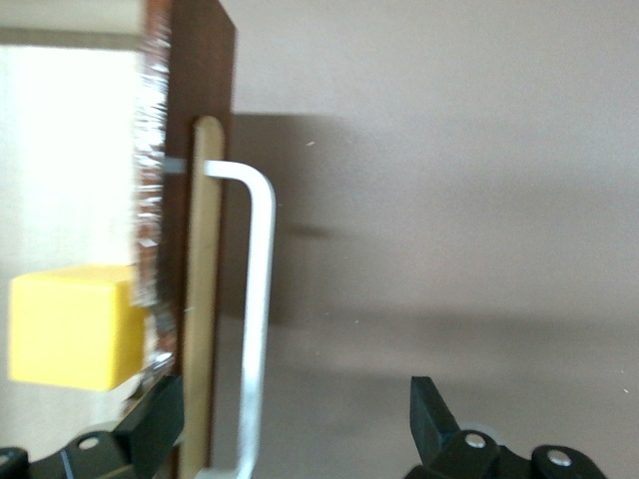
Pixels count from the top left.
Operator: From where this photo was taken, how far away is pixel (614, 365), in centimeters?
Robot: 29.9 cm
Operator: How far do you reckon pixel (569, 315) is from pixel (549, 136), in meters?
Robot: 0.141 m
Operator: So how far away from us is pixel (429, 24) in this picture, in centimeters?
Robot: 30.2 cm
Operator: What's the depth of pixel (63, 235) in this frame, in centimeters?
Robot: 22.5 cm
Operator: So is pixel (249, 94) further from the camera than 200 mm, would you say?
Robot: Yes
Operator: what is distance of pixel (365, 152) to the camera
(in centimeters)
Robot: 31.4 cm
